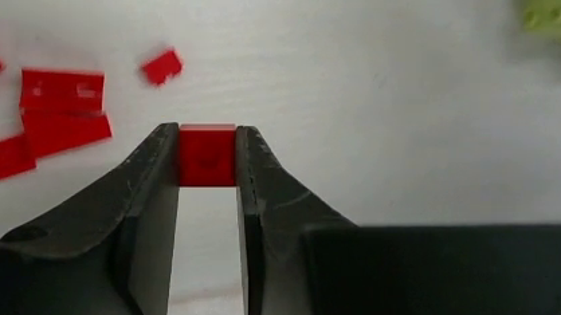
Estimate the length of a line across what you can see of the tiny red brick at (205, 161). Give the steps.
Actual size: about 1.6 cm
Opposite edges: (205, 126), (205, 186)
Size in pixels = 186 - 126 = 60 px
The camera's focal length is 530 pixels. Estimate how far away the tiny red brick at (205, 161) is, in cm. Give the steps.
Distance from the camera = focal length * actual size / size in pixels = 530 * 1.6 / 60 = 14.1 cm
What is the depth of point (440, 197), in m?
0.271
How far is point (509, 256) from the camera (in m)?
0.033
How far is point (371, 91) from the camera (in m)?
0.258
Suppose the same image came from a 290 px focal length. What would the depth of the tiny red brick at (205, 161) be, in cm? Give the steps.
Distance from the camera = focal length * actual size / size in pixels = 290 * 1.6 / 60 = 7.7 cm
